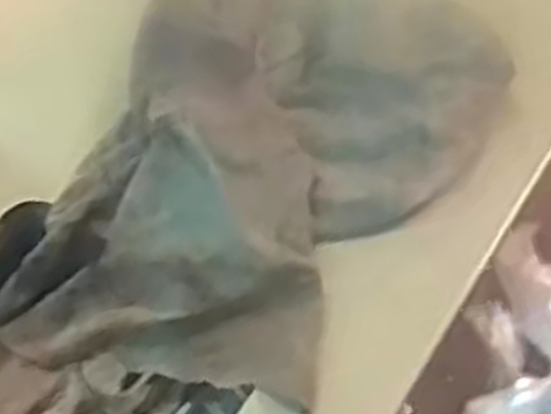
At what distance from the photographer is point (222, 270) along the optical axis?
516mm

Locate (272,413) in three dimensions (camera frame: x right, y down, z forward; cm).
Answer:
(-0.2, 9.8, 50.4)

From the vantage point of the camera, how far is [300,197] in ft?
1.811

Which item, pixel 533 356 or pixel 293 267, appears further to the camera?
pixel 533 356

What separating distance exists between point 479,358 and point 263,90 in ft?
0.629

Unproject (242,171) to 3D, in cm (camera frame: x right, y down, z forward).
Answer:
(-1.7, -1.8, 54.9)

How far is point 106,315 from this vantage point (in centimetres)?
52.7

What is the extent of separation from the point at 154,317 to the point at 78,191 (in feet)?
0.256

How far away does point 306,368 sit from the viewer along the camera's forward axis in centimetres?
51.4

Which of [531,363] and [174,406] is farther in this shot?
[531,363]

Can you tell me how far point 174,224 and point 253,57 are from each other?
0.114m

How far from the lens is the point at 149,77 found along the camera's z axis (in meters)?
0.567

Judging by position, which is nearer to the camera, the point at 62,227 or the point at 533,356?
the point at 62,227

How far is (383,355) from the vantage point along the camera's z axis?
548mm

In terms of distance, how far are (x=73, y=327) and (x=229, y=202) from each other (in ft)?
0.333

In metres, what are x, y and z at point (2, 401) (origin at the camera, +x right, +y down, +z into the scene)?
(-0.136, 0.097, 0.515)

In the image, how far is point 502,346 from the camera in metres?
0.598

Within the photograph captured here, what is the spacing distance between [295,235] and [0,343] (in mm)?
164

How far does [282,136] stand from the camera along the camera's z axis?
561mm

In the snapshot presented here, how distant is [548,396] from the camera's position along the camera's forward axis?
22.49 inches

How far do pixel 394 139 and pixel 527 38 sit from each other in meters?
0.260

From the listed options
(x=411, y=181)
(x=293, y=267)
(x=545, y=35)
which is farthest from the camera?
(x=545, y=35)

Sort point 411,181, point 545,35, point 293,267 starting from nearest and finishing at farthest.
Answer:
point 293,267 → point 411,181 → point 545,35
